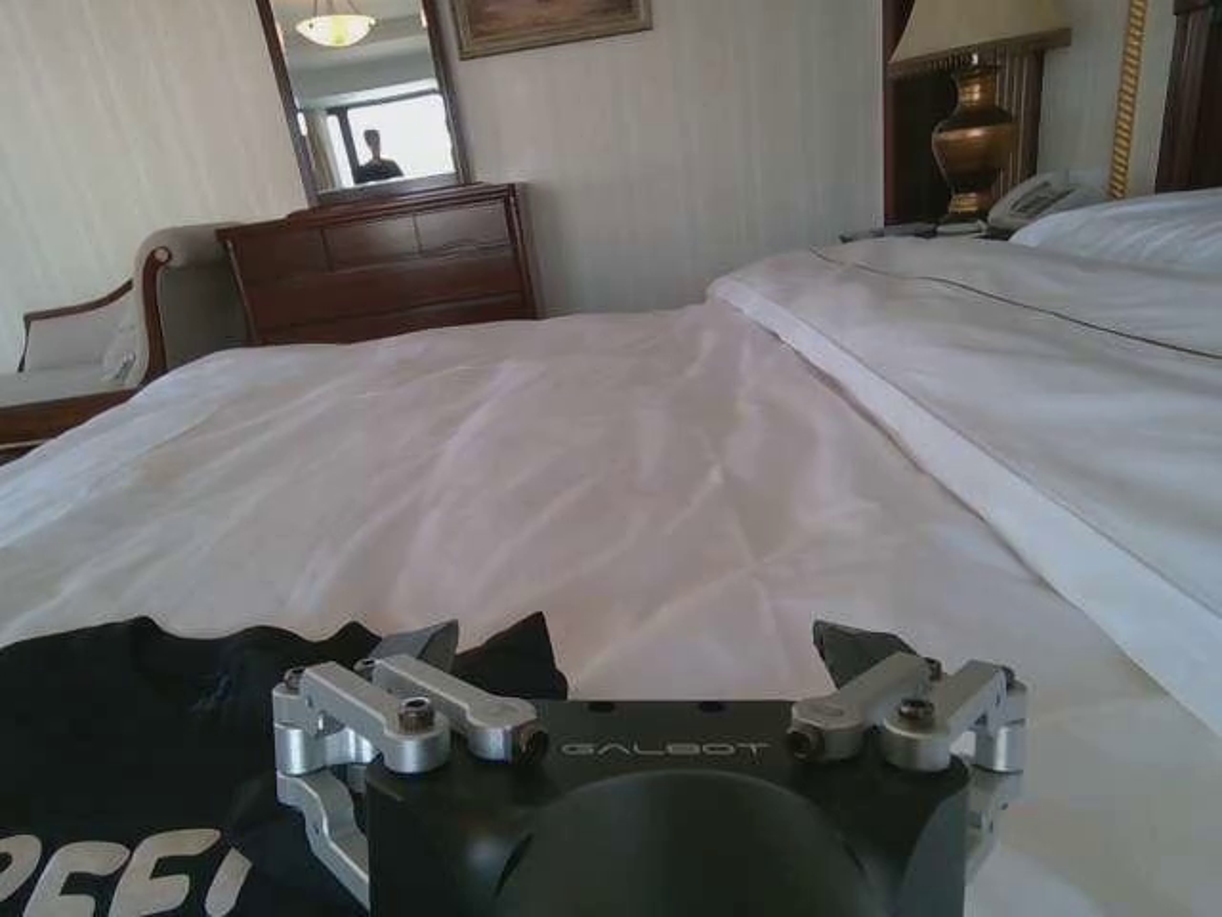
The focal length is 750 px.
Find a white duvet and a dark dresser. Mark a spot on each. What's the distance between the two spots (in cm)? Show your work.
White duvet: pixel (684, 486), depth: about 60.3 cm
Dark dresser: pixel (340, 272), depth: about 286.2 cm
Difference across the image: about 130.7 cm
Depth difference = 286.2 - 60.3 = 225.9 cm
Straight-line distance = sqrt(difference across the image^2 + depth difference^2) = sqrt(130.7^2 + 225.9^2) = 261.0 cm
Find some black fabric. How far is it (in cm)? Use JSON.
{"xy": [134, 726], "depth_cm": 41.9}
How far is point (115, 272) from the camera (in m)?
3.298
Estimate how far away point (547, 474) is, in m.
0.649
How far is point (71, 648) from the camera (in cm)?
47.7
